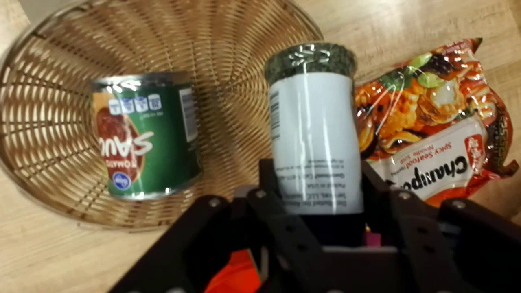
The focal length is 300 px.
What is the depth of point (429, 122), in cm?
22.6
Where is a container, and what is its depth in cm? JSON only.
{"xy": [315, 122], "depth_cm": 13.3}
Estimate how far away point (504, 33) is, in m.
0.260
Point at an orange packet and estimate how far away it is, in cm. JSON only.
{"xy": [443, 110], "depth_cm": 22.7}
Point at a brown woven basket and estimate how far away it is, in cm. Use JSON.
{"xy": [232, 44], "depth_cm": 23.4}
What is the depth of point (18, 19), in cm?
22.3
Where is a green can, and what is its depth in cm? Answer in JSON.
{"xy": [166, 154], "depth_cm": 17.6}
